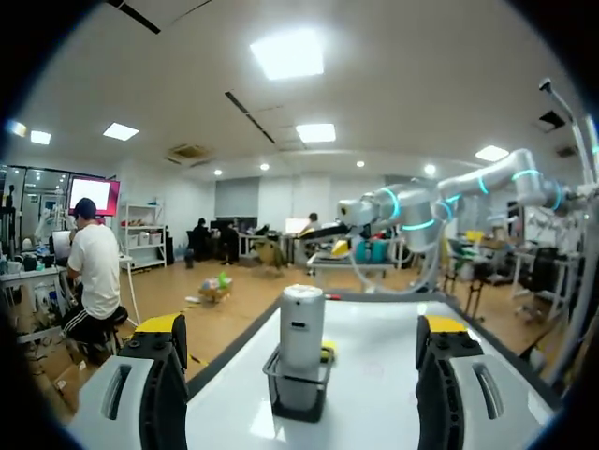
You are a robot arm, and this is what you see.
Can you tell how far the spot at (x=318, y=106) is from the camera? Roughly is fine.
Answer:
approx. 229 cm
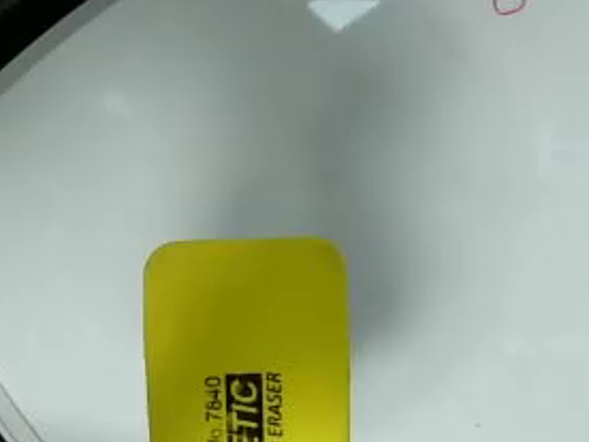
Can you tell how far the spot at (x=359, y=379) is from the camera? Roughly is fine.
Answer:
approx. 19 cm
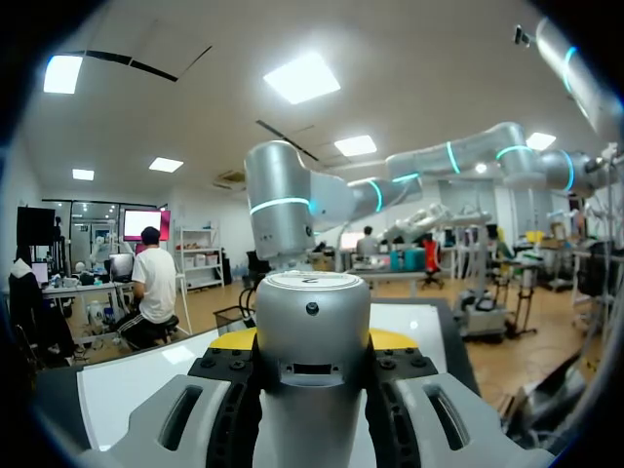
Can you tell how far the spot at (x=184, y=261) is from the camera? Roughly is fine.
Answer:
approx. 403 cm
